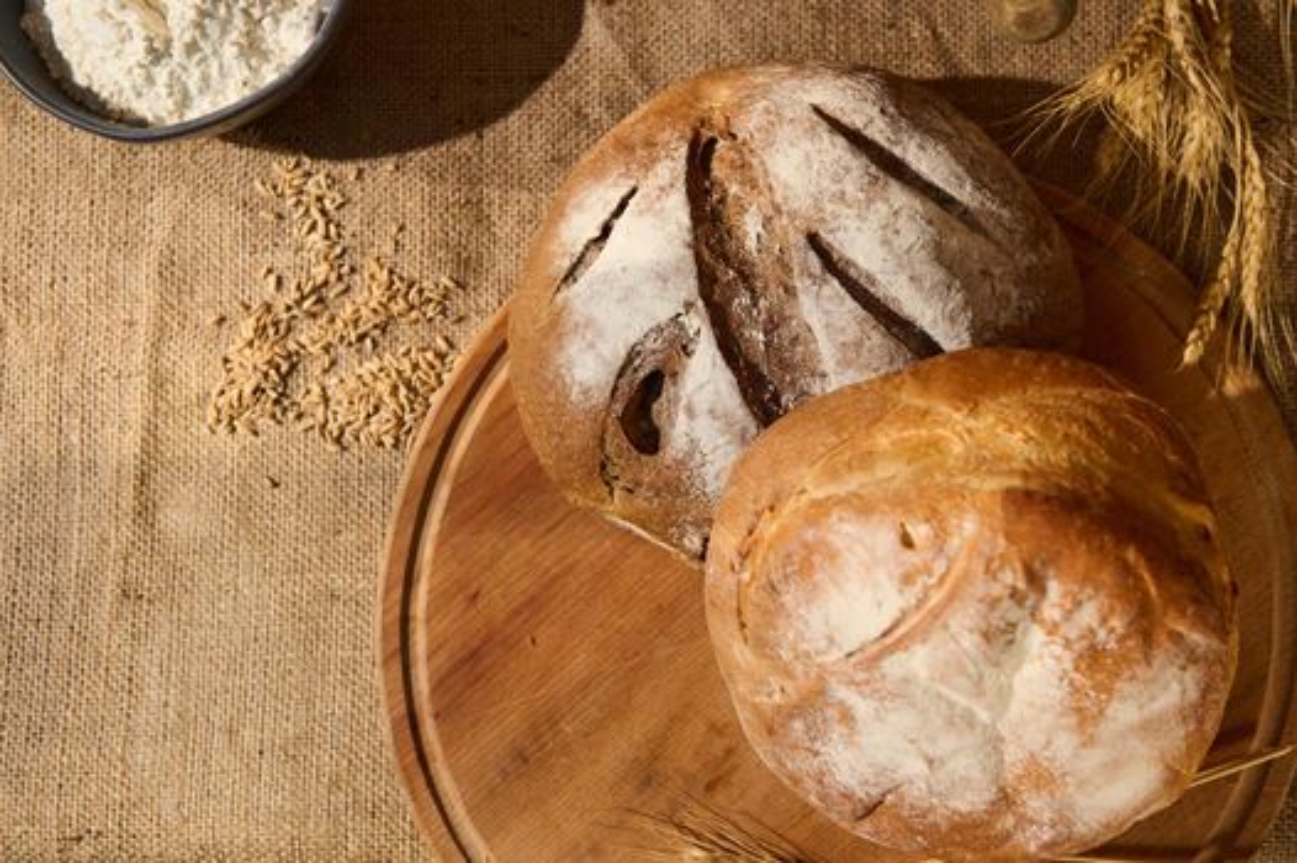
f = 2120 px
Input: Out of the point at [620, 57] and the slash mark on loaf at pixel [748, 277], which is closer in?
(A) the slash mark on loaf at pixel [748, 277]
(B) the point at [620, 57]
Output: A
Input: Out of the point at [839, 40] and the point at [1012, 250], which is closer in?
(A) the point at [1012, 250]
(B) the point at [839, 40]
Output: A
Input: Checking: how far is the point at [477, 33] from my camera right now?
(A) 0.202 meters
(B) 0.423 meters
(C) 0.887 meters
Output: C
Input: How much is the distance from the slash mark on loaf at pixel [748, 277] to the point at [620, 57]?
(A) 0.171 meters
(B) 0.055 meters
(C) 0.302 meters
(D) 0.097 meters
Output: A
